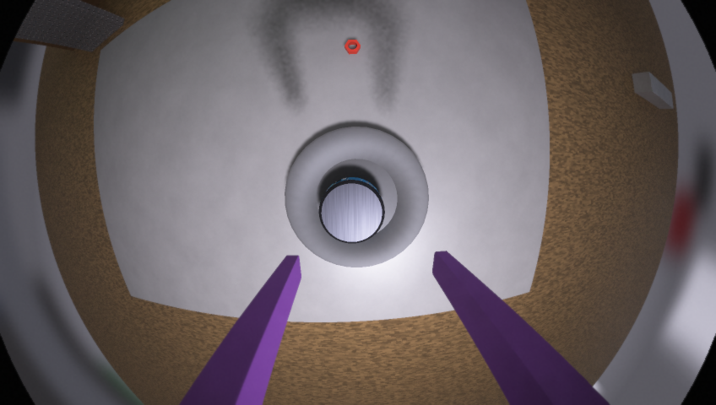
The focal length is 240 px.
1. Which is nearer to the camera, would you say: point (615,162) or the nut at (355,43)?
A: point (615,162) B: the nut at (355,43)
B: the nut at (355,43)
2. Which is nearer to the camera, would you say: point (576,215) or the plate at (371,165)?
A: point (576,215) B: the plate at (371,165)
B: the plate at (371,165)
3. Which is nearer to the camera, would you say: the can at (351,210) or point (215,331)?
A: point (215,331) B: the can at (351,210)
B: the can at (351,210)
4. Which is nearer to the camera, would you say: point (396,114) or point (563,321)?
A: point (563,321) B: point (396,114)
B: point (396,114)
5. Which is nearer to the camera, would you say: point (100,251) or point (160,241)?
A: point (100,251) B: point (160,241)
B: point (160,241)
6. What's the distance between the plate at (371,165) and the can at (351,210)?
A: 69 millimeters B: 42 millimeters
A: 69 millimeters
